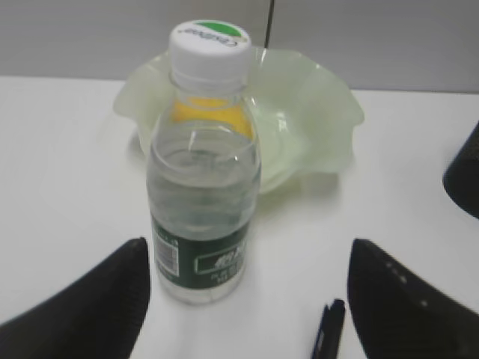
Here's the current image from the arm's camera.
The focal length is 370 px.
What's the z-distance of the bottle at pixel [203, 172] from the camera?
a) 0.06 m
b) 0.04 m
c) 0.10 m
d) 0.17 m
Answer:
d
What translation, sideways and vertical only, points the jaws at the bottle at pixel [203, 172] (meters)? Roughly is fine.
Answer:
Left 0.02 m, up 0.01 m.
Is the gripper more to the left than the pen at pixel [328, 338] is?
a) Yes
b) No
Answer:
a
What's the forward offset of the pen at pixel [328, 338] from the fingertips along the tool axis?
a) 0.11 m
b) 0.07 m
c) 0.05 m
Answer:
b
Given the wrist camera frame, should the end effector be moved up or down to point directly at the pen at pixel [328, 338]?
a) down
b) up
Answer:
a
